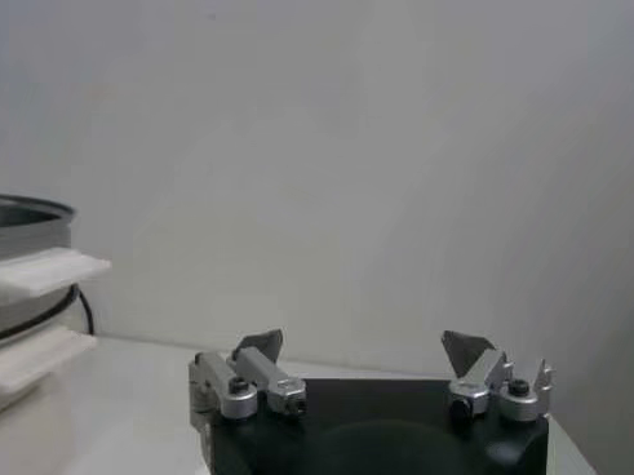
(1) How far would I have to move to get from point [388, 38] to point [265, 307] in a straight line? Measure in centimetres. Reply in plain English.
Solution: The distance of point [388, 38] from point [265, 307] is about 40.1 cm.
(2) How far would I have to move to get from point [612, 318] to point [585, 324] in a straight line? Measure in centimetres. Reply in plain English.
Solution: The distance of point [612, 318] from point [585, 324] is about 3.7 cm.
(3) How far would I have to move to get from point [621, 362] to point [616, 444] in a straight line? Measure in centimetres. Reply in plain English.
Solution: The distance of point [621, 362] from point [616, 444] is about 13.3 cm.
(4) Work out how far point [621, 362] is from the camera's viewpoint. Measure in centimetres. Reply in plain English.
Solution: The photo places point [621, 362] at a depth of 56.4 cm.
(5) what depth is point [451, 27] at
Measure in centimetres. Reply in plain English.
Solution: From the look of it, point [451, 27] is 52.2 cm from the camera.
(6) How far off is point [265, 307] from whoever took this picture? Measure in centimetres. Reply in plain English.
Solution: The depth at point [265, 307] is 61.7 cm.
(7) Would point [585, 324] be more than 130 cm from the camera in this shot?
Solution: Nope
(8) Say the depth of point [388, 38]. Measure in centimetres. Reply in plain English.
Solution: Along the camera's viewing axis, point [388, 38] is 53.6 cm out.
